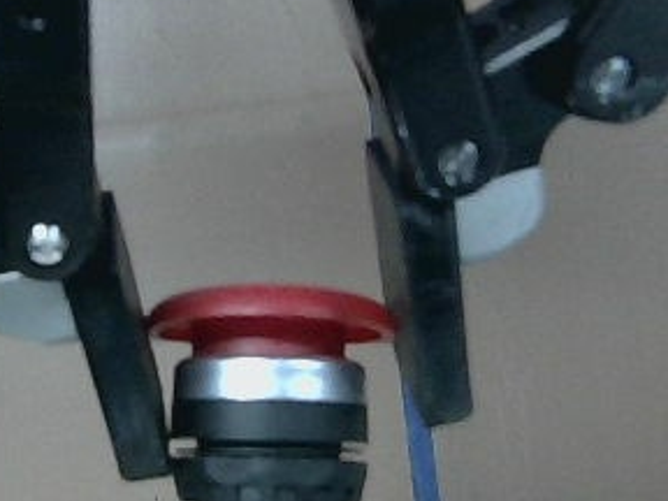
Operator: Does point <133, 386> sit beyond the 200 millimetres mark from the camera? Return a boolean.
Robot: false
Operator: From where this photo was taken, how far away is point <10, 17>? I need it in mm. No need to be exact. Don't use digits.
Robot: one hundred six millimetres
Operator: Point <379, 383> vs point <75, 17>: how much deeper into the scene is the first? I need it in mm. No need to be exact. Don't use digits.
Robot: three hundred thirty-one millimetres
